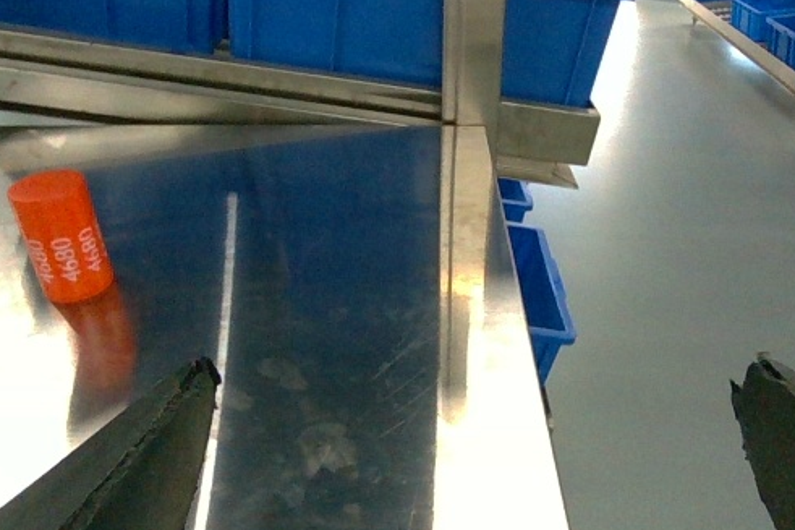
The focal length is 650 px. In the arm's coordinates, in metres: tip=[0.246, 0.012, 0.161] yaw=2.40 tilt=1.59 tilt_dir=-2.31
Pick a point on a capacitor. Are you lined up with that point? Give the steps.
Capacitor: at (59, 239)
Spot straight below the gripper: below the image
Error right in the image ≈ -0.247 m
Error up in the image ≈ 0.293 m
Image right, in the arm's axes = (cos(yaw), sin(yaw)) = (cos(2.40), sin(2.40)) = (-0.737, 0.675)
Image up, in the arm's axes = (-sin(yaw), cos(yaw)) = (-0.675, -0.737)
Move = error right · image right + error up · image up = -0.247 · (-0.737, 0.675) + 0.293 · (-0.675, -0.737) = (-0.016, -0.383) m
Target = tip + move = (0.246, 0.012) + (-0.016, -0.383) = (0.230, -0.371) m
Length of the move = √((-0.016)² + (-0.383)²) = 0.383 m
Lined up (within 0.02 m)? 0.383 ≥ 0.02, so no
